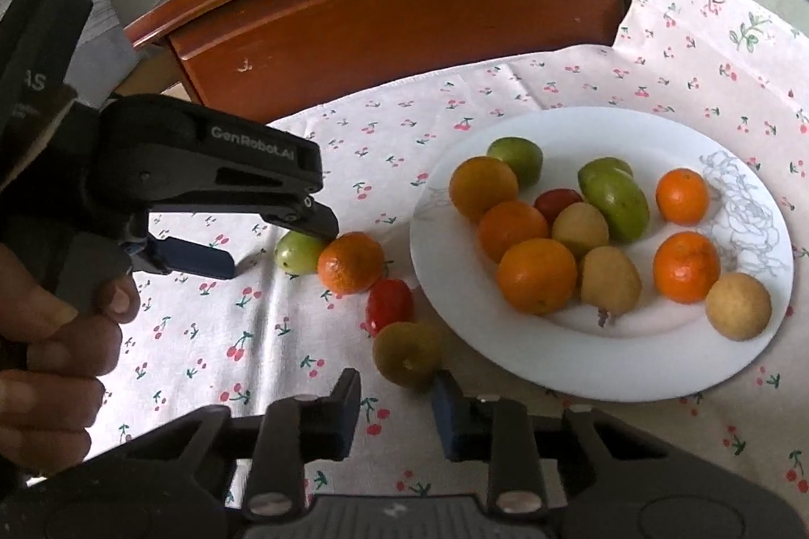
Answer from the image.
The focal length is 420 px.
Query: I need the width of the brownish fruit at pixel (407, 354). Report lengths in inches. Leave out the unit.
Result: 1.0
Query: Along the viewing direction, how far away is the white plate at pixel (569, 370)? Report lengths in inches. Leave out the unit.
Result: 5.7
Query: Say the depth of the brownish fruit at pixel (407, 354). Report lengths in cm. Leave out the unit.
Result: 15.3
